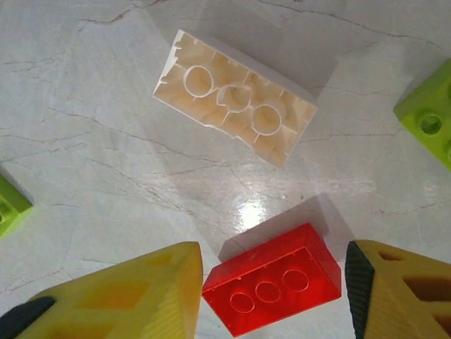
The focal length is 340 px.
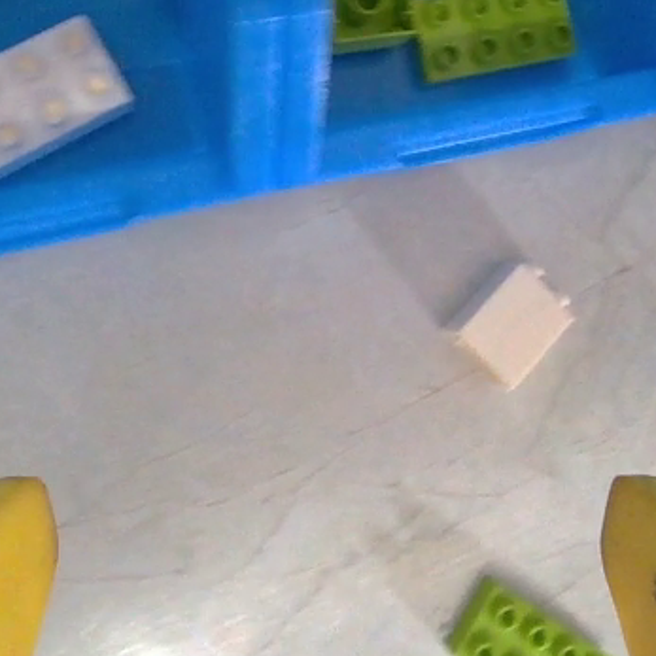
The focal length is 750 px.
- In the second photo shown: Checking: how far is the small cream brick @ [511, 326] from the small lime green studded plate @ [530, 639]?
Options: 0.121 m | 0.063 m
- 0.121 m
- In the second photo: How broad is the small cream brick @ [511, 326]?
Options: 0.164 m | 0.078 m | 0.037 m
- 0.037 m
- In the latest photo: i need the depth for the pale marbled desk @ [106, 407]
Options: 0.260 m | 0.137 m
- 0.260 m
